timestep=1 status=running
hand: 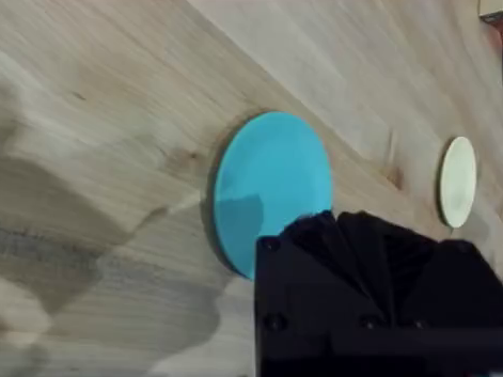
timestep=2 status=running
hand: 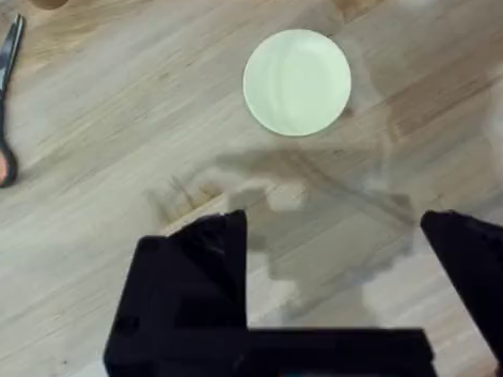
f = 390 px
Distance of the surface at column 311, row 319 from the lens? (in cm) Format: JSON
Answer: {"value_cm": 42}
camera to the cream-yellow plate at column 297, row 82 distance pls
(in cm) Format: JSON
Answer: {"value_cm": 42}
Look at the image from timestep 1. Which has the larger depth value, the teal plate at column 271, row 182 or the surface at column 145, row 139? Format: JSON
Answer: {"value": "teal plate at column 271, row 182"}
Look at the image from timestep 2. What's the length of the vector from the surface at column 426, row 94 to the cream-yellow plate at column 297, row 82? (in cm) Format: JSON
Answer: {"value_cm": 14}
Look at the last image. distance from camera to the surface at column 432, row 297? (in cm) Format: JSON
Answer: {"value_cm": 41}
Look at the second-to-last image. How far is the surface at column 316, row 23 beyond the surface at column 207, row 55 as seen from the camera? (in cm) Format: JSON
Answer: {"value_cm": 7}
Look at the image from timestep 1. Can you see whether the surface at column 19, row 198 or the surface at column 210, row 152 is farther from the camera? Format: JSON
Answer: {"value": "surface at column 210, row 152"}
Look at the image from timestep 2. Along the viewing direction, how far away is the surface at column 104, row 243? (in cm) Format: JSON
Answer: {"value_cm": 43}
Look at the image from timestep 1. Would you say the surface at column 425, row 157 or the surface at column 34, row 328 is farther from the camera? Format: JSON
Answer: {"value": "surface at column 425, row 157"}
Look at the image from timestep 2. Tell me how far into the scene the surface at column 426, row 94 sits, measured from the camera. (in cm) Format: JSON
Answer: {"value_cm": 42}
